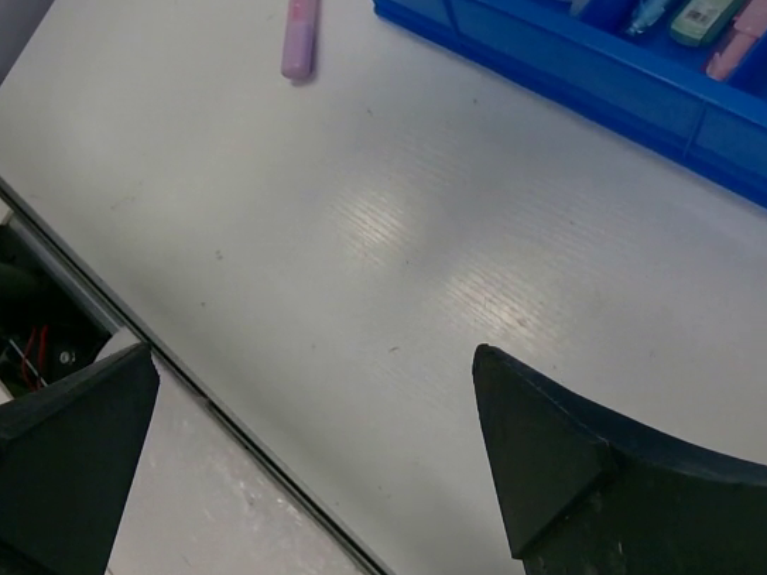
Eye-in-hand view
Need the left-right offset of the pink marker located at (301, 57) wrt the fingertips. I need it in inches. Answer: left: 0.9
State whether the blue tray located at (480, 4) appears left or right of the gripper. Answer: right
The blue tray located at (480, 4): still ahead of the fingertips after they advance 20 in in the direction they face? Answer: No
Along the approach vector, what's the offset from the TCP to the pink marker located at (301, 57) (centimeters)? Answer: 33.2
